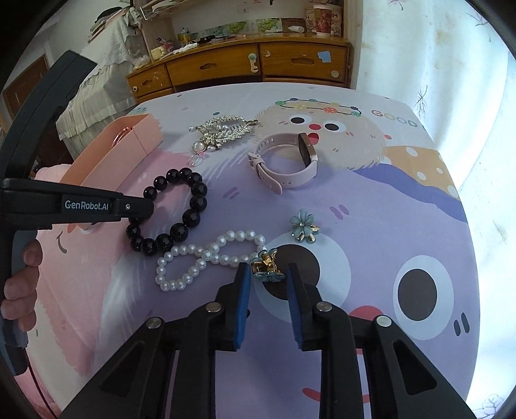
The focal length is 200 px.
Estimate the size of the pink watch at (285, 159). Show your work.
Actual span ≈ 5.5 cm
Opposite edges: (256, 172), (314, 148)
Span in pixels = √((314 - 256)² + (172 - 148)²) = 63 px
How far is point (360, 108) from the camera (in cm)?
24.8
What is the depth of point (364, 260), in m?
0.129
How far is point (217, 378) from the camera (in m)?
0.095
